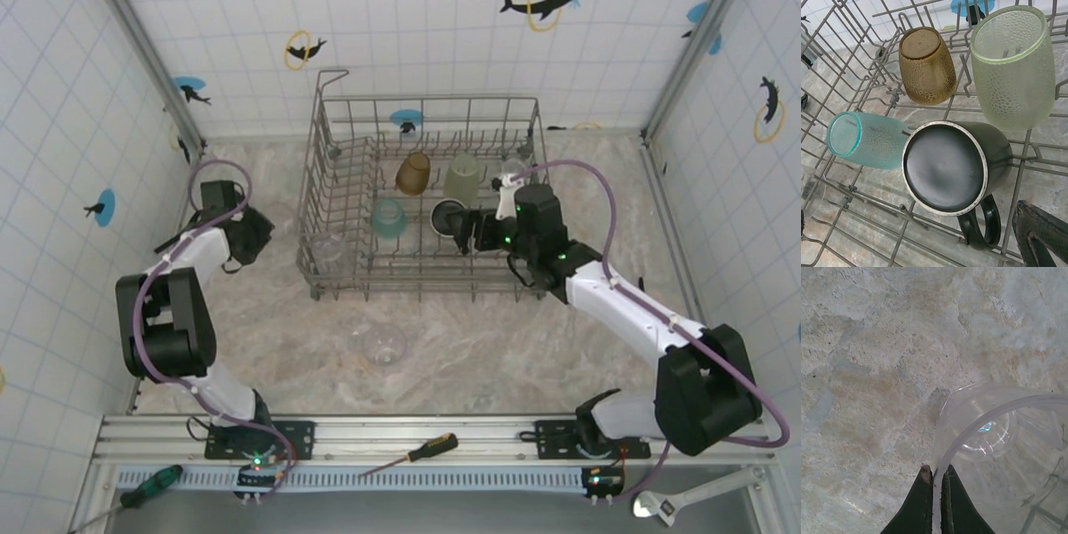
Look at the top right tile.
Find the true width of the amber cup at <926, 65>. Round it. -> 6 cm
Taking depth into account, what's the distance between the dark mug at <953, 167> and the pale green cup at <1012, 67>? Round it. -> 9 cm
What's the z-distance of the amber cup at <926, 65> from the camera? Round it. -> 24 cm
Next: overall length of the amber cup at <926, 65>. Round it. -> 10 cm
